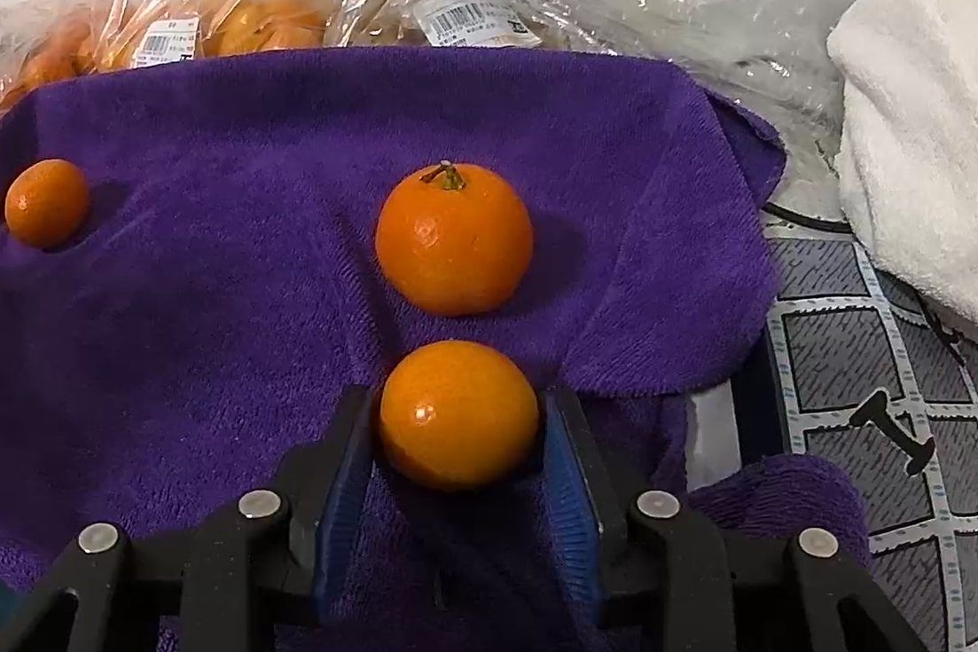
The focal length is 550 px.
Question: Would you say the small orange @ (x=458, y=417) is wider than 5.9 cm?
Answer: no

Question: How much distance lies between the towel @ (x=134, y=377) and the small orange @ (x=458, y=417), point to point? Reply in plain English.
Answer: Straight-line distance, the towel @ (x=134, y=377) to the small orange @ (x=458, y=417): 10.7 cm.

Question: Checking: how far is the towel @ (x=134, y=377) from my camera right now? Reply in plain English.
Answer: The distance between the lens and the towel @ (x=134, y=377) is 14.3 cm.

